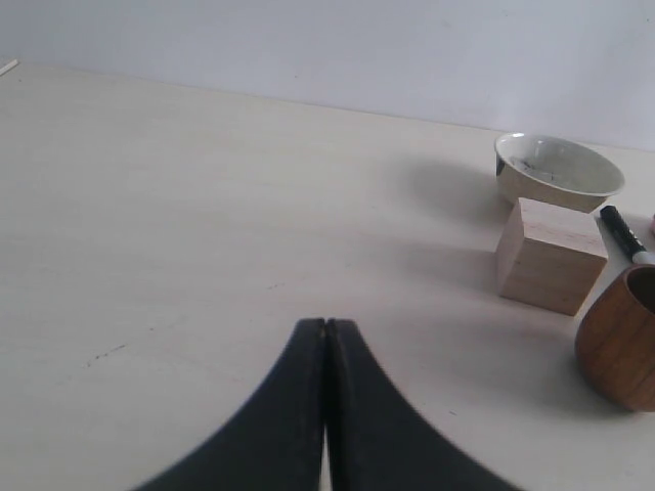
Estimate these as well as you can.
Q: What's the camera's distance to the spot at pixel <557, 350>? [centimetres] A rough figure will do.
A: I'd estimate 36 cm.
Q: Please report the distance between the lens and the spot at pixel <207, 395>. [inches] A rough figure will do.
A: I'd estimate 12 in.
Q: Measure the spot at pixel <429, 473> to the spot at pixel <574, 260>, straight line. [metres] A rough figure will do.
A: It comes to 0.35 m.
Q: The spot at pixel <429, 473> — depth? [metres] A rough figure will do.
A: The camera is 0.06 m from the spot at pixel <429, 473>.
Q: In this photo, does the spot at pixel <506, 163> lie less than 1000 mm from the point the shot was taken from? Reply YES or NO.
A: YES
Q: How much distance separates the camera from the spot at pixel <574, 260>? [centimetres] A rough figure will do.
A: About 37 cm.
